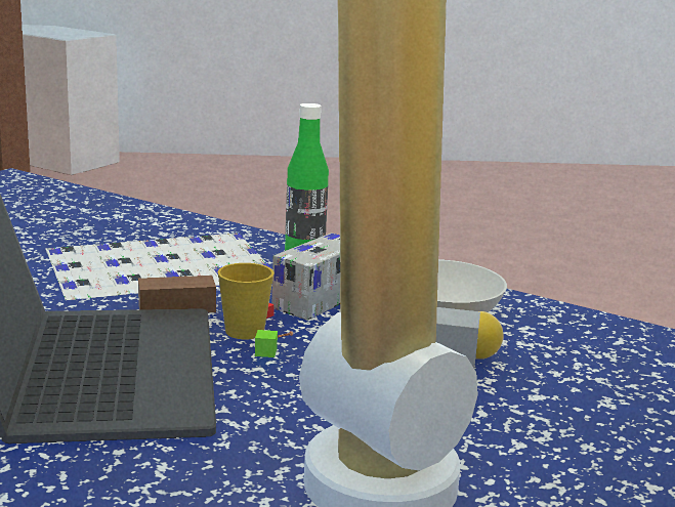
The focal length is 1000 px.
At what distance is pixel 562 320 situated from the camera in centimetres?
131.3

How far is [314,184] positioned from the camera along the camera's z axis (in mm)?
1423

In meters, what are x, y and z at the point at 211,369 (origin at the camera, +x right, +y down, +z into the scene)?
(-0.139, 0.128, 1.104)

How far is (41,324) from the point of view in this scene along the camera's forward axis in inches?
46.96

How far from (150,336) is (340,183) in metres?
0.463

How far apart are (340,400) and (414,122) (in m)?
0.251

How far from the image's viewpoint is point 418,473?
87.6cm

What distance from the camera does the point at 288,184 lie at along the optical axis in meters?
1.439

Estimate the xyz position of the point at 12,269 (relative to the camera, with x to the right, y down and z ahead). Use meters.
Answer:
(-0.369, 0.019, 1.134)

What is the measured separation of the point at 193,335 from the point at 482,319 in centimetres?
34.2

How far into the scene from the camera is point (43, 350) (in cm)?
112.2

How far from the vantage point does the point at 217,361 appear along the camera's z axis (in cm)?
114.8

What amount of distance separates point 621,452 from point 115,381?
0.528 metres

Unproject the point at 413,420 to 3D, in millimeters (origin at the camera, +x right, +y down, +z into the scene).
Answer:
(63, 138, 825)

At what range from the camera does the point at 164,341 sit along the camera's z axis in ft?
3.816

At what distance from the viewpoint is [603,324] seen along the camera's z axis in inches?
51.43

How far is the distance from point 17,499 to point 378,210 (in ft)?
1.342
